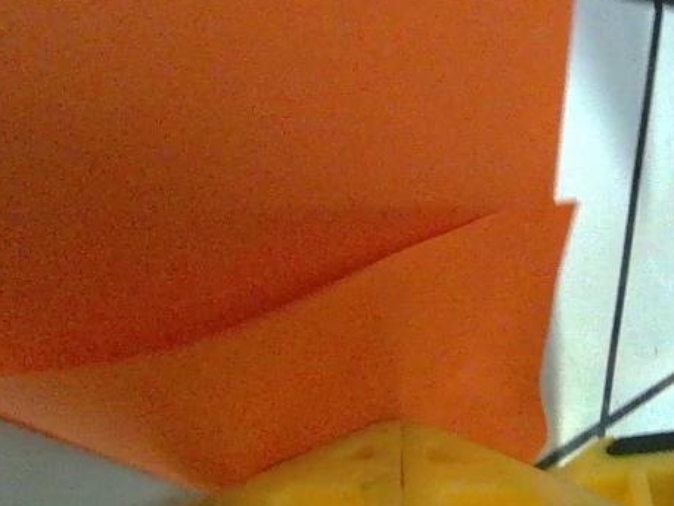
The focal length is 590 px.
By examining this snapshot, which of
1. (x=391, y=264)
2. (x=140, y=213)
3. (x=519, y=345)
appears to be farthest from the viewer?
(x=519, y=345)

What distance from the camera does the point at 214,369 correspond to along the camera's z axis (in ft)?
0.234

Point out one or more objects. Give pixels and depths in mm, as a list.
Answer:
- orange paper [255, 149]: 68 mm

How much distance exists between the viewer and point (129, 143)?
0.197 feet

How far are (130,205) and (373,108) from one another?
3.3 cm

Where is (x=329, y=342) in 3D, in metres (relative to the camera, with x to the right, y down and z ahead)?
(-0.001, 0.012, 0.081)

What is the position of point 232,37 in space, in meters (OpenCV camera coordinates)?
(-0.011, -0.023, 0.063)

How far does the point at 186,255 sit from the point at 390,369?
1.50 inches

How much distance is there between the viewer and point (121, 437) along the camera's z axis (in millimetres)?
66

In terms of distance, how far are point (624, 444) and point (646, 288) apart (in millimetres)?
40

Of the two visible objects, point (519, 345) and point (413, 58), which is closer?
point (413, 58)

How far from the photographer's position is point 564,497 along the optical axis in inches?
2.60

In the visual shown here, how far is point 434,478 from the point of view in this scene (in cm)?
7.2

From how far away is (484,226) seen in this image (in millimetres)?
96

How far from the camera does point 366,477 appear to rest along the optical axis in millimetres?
73

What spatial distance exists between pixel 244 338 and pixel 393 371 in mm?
27

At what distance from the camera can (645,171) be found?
12.6 cm

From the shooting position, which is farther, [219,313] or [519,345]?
[519,345]
